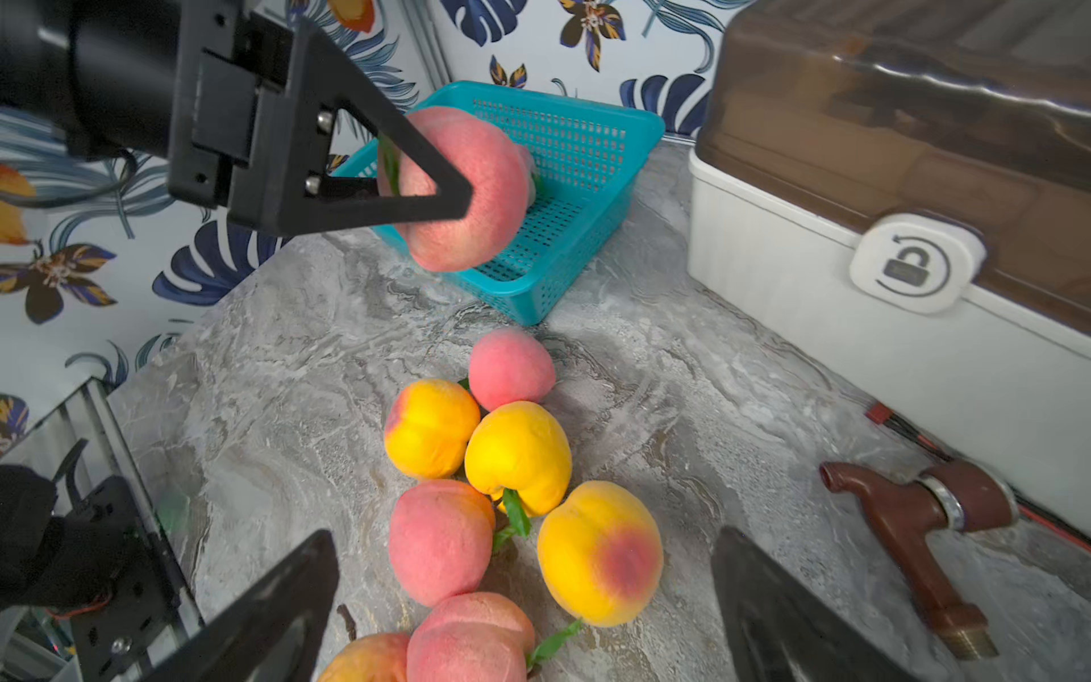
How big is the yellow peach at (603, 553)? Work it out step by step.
Actual size ≈ 7.6 cm
Opposite edges: (556, 601), (647, 510)
Size in the image = sqrt((647 - 556)^2 + (601 - 510)^2) = 129 px
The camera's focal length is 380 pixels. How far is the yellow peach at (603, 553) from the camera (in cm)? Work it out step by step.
Depth = focal length * actual size / size in the image = 380 * 7.6 / 129 = 22.4 cm
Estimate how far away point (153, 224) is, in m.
0.529
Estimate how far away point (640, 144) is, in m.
0.401
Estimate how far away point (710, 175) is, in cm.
29.0
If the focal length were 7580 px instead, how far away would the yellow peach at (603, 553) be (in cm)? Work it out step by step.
Depth = focal length * actual size / size in the image = 7580 * 7.6 / 129 = 446.6 cm
